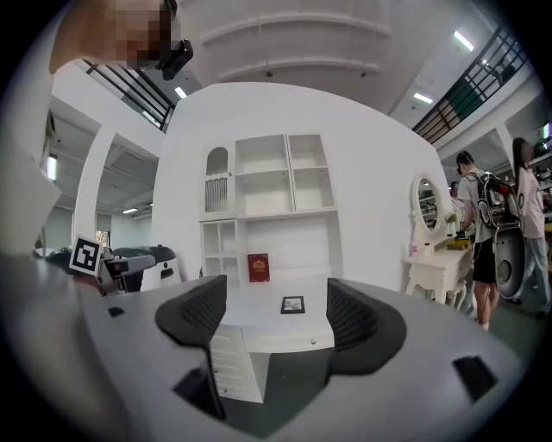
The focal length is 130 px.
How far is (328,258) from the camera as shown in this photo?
103.9cm

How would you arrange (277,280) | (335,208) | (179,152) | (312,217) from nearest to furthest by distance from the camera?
1. (335,208)
2. (277,280)
3. (312,217)
4. (179,152)

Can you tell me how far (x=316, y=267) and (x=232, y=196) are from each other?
33.60 inches

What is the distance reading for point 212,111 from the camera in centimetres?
142.5

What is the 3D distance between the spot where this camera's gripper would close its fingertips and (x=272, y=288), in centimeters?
83.5

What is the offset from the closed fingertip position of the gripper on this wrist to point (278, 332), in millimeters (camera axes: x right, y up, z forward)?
(14, -385, 290)

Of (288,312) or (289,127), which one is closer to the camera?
(288,312)

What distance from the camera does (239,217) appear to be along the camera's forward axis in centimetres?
85.8

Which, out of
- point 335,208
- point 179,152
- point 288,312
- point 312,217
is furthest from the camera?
point 179,152

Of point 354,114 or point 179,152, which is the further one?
point 179,152

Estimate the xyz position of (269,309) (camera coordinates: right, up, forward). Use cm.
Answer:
(-3.3, -45.4, 56.0)

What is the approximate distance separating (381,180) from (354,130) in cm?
62.3

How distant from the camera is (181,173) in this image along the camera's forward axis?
52.13 inches

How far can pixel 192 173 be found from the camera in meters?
1.296

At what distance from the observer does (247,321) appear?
0.463 m

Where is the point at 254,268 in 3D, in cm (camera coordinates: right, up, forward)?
(-17.6, -41.2, 98.3)

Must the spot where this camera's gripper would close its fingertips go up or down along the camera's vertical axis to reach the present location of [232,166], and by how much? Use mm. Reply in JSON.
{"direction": "up", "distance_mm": 426}

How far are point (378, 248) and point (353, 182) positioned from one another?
0.634 meters

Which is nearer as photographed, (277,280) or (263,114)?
(277,280)

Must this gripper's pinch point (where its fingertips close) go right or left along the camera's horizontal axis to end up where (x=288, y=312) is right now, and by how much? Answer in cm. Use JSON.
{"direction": "right", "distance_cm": 6.3}

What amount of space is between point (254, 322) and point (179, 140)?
2.207 m

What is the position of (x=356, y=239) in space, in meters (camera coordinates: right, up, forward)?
(0.687, -0.193, 1.002)

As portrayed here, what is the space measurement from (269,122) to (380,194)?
4.525 feet

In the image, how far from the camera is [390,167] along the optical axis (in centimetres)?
104.8

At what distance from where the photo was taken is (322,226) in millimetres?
1081

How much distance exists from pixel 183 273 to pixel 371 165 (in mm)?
2235

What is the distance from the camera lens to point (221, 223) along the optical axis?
86.6 centimetres
